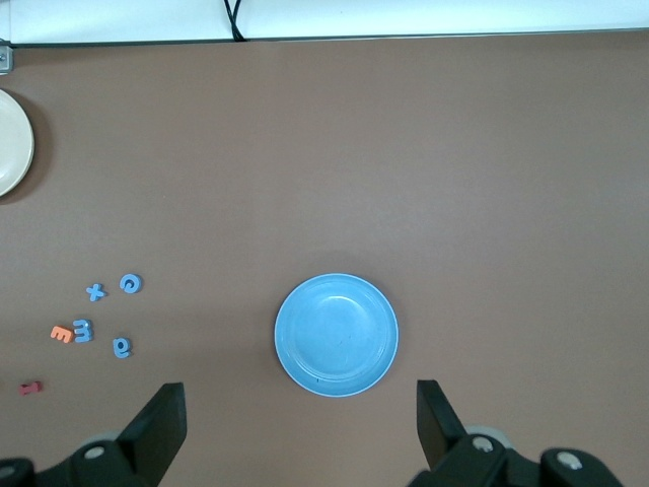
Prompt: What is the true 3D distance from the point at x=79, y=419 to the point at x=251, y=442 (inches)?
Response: 11.5 in

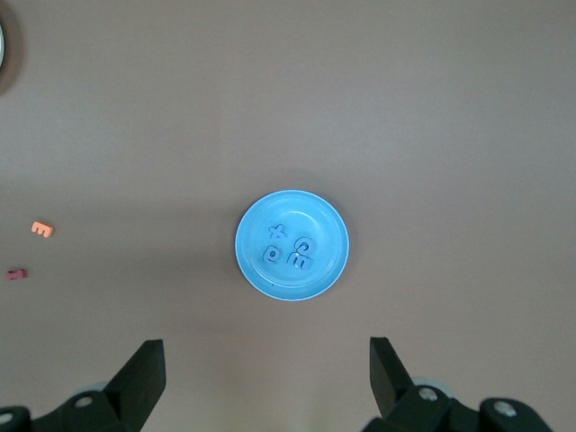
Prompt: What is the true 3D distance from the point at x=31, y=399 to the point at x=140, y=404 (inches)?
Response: 30.5 in

